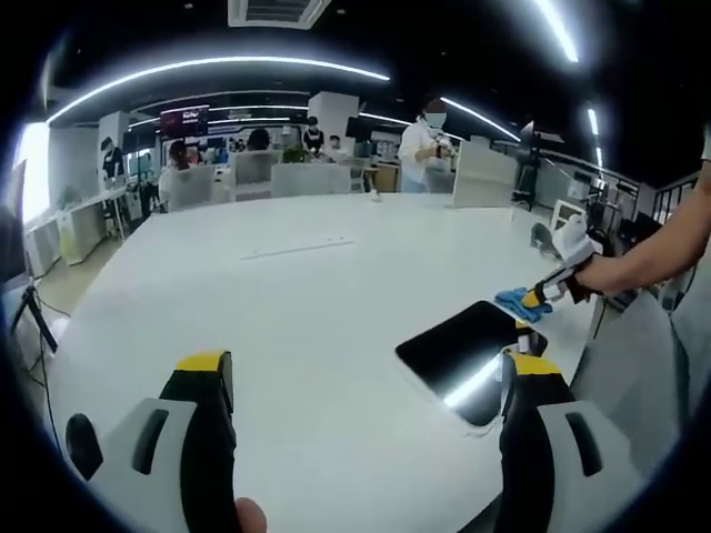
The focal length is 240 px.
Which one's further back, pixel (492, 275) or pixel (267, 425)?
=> pixel (492, 275)
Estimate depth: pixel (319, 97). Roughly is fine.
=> 395cm
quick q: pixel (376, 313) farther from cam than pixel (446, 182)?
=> no
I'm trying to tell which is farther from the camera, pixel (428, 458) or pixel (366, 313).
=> pixel (366, 313)
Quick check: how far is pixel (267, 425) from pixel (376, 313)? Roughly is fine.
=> 26cm
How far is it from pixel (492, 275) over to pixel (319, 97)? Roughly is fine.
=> 512cm
